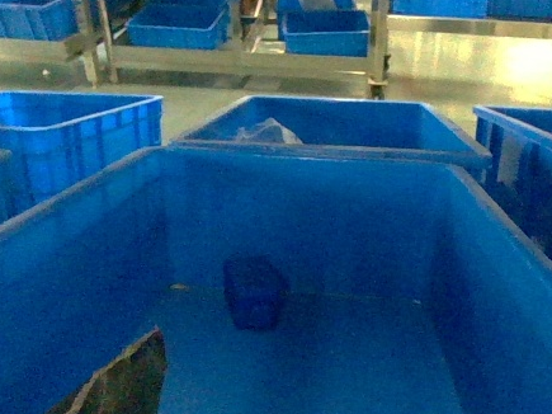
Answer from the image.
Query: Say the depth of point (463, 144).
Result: Approximately 60.2 centimeters
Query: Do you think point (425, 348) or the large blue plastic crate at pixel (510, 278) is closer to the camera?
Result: The large blue plastic crate at pixel (510, 278)
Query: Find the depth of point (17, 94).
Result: Approximately 106.3 centimeters
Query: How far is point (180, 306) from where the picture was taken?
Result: Approximately 53.5 centimeters
